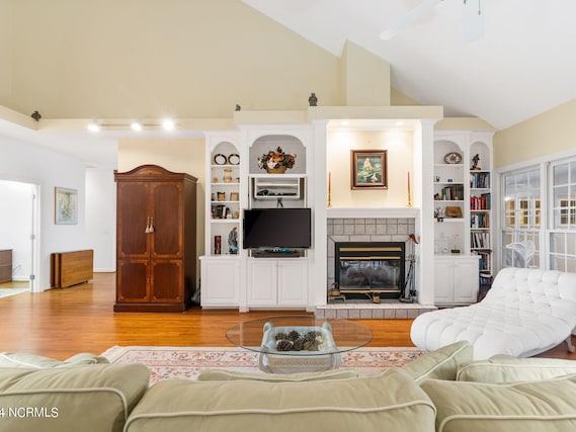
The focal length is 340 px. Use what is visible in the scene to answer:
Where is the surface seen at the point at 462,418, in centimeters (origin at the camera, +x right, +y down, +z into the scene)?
(40, 46, 78)

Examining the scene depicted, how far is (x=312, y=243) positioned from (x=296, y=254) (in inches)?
12.2

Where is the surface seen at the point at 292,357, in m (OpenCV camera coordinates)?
(0.03, 1.05, 2.54)

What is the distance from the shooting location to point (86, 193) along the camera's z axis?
8.85 meters

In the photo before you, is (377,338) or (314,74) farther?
(314,74)

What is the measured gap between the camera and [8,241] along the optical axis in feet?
23.9

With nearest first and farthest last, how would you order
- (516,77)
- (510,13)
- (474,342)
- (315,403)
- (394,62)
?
(315,403), (474,342), (510,13), (516,77), (394,62)

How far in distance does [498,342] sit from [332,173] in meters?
3.10

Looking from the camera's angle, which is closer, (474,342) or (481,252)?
(474,342)

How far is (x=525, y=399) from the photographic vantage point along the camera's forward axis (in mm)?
831

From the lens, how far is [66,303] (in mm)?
5374

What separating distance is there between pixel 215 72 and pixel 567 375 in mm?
5608

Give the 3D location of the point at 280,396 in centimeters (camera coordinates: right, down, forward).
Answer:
(-2, 42, 79)

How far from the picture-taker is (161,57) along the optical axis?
544cm

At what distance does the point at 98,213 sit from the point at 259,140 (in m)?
5.76

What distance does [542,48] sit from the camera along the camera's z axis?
3.35 m

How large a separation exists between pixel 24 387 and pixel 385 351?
3.12m

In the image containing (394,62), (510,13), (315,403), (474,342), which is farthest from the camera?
(394,62)

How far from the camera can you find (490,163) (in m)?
5.20

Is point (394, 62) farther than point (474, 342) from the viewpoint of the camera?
Yes

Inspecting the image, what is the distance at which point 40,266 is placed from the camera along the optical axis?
6165 millimetres

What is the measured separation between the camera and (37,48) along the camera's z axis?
542cm

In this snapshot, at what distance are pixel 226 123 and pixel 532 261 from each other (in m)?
4.65
